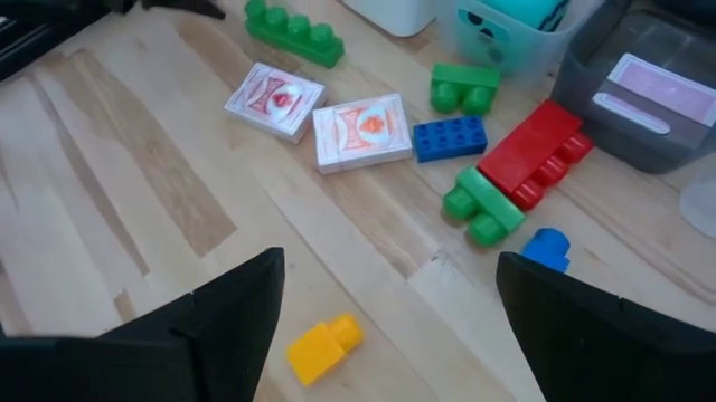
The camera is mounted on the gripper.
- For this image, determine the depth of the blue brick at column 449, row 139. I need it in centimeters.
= 34.1
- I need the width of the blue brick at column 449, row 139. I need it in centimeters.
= 3.7
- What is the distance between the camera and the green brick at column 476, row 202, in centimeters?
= 30.8
